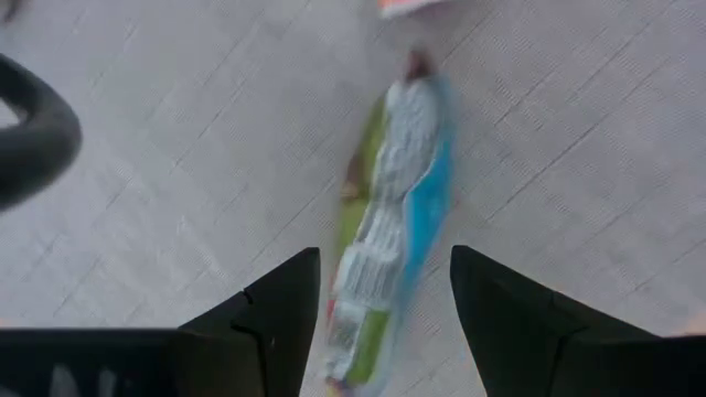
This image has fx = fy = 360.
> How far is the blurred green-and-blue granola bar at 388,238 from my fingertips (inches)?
Roughly 0.8 in
